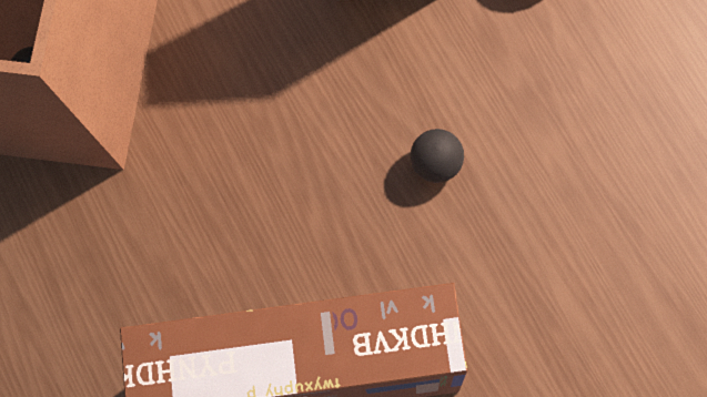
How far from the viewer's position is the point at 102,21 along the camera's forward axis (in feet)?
2.816

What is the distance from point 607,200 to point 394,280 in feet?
0.597

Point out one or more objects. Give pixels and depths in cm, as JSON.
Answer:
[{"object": "box", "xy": [294, 358], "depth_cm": 75.7}, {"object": "ball", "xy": [436, 155], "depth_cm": 90.6}]

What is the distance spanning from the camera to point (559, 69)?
0.962 meters

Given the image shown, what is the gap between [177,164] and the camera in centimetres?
95.9

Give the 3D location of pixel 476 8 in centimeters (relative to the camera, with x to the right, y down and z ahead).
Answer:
(10.3, -15.9, 97.9)

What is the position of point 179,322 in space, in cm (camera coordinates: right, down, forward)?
(-11.2, 8.0, 76.7)

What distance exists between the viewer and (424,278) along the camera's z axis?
0.925m

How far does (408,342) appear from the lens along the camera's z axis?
75.6cm

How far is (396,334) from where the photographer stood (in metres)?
0.757

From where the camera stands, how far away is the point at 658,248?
92.1cm

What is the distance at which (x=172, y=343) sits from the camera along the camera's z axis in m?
0.764
